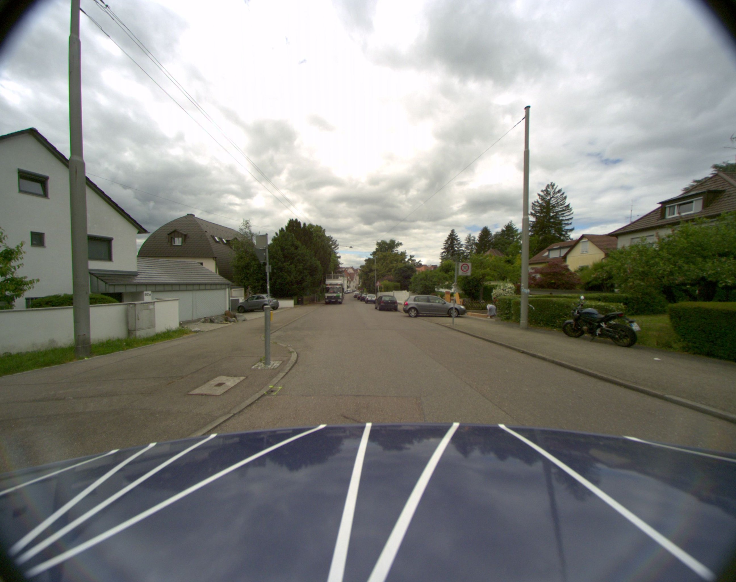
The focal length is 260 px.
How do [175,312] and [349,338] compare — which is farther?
[175,312]

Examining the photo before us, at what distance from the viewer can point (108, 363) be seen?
5.88m

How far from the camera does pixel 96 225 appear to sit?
13532 millimetres

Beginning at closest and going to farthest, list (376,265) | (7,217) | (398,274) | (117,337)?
1. (117,337)
2. (7,217)
3. (398,274)
4. (376,265)

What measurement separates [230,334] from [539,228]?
3088 inches

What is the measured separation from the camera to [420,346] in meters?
7.93

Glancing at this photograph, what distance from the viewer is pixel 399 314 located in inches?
800

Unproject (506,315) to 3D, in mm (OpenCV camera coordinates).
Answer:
(7383, 1158, 13940)

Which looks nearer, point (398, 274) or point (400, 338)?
point (400, 338)

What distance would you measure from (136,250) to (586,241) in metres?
49.2

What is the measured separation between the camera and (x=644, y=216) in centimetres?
2501

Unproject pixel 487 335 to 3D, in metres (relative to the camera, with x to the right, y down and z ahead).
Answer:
(4.59, 1.60, 10.01)

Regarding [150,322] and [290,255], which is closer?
[150,322]

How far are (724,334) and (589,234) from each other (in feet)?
130

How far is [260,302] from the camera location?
22173 millimetres

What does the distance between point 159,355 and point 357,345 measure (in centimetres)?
529

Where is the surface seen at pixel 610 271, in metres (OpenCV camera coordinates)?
(8.42, -0.78, 9.01)

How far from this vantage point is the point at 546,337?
9283 millimetres

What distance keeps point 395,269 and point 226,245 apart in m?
34.2

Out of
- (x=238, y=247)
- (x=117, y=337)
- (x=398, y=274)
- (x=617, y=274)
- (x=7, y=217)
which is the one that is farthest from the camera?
(x=398, y=274)

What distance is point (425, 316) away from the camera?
18454 millimetres

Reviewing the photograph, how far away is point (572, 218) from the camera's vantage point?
6420 centimetres

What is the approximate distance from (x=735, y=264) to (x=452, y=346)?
9362mm
